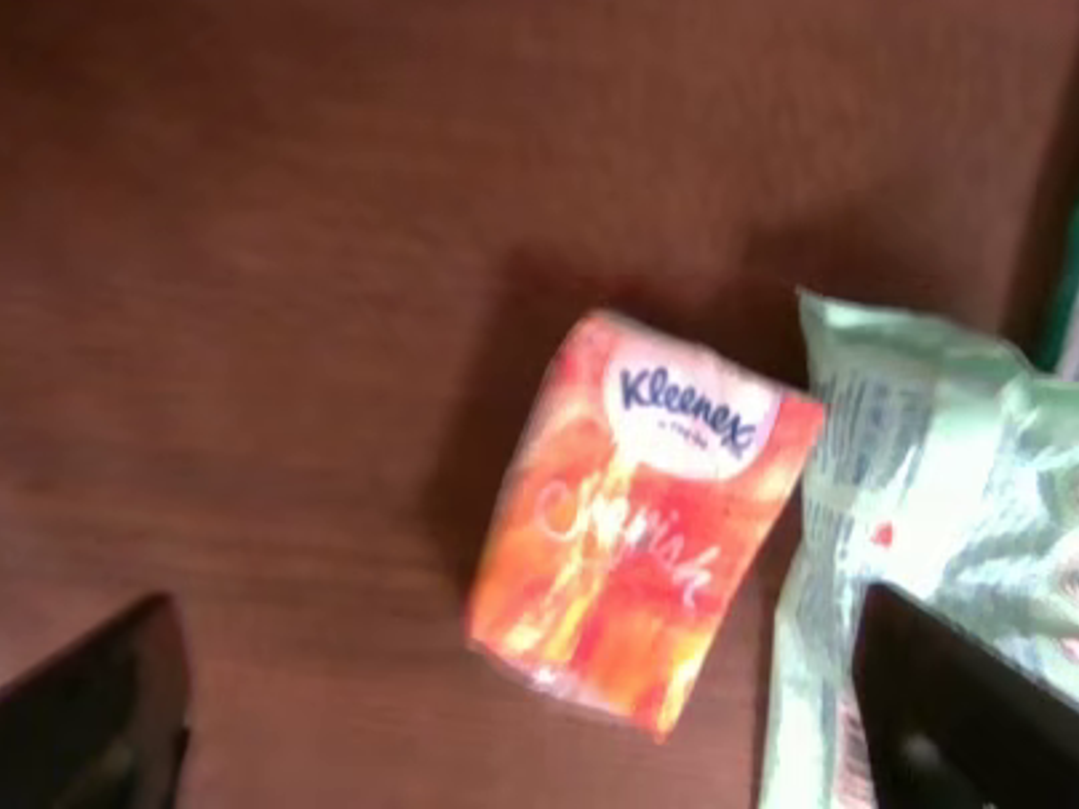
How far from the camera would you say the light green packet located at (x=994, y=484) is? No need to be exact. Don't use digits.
Seventeen centimetres

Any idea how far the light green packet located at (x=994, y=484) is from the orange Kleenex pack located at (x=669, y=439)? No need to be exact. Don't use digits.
Six centimetres

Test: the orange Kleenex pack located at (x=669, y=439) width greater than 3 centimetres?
Yes

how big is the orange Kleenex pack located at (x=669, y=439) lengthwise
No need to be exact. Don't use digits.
Eight centimetres

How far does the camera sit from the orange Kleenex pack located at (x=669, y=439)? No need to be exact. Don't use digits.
Eighteen centimetres

